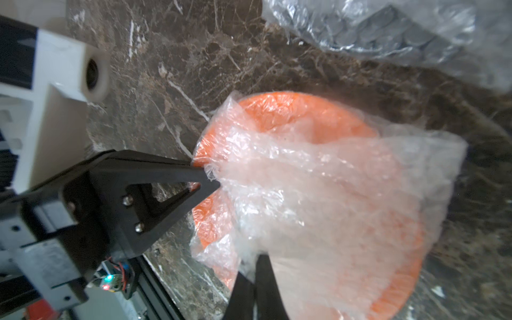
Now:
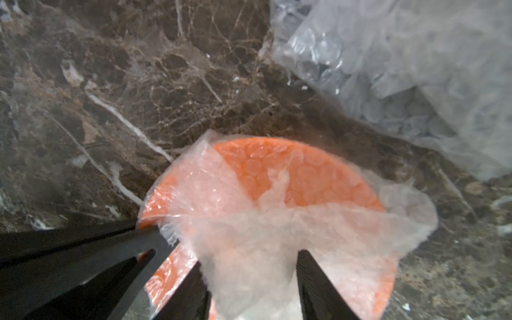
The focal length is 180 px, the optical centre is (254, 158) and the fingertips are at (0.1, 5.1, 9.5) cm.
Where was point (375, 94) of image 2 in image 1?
[349, 23]
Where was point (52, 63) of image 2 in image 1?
[154, 65]
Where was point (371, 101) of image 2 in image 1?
[347, 31]
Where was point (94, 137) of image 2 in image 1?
[169, 109]
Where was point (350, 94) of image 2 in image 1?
[321, 26]
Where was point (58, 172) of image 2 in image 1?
[151, 135]
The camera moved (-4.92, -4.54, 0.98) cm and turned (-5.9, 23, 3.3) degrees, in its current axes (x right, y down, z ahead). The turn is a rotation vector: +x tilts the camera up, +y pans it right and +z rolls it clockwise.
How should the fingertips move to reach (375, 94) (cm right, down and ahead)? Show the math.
Match in image 1: (349, 23)
Lens distortion: small
Without the rotation = (349, 23) rotated by (5.9, -23, -3.3) degrees = (265, 6)
Shift in x = 265 - 375 = -110 px
Pixels from centre = 265 - 254 = 11 px
Depth = (focal length · move right - pixels from centre · move ahead) / shift = (180 · (-4.92) - 11 · 0.98) / (-110) = (-885.6 - 10.78) / (-110) = -896.38 / (-110) = 8.1 cm
Right of the camera ≈ 5.5 cm
Down from the camera ≈ -2.7 cm
Offset = (right, down, depth) - fingertips = (5.5, -2.7, 8.1) - (0.1, 5.1, 9.5) = (5.4, -7.8, -1.4) cm
Is that point where the fingertips would close? no
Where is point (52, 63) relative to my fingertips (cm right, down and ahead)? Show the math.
Match in image 1: (154, 65)
Lens distortion: small, but non-square pixels can throw off triangulation
Depth ≈ 11.8 cm
Right of the camera ≈ -13.4 cm
Down from the camera ≈ -5.9 cm
Offset = (right, down, depth) - fingertips = (-13.4, -5.9, 11.8) - (0.1, 5.1, 9.5) = (-13.5, -11.0, 2.3) cm
Is that point where the fingertips would close? no
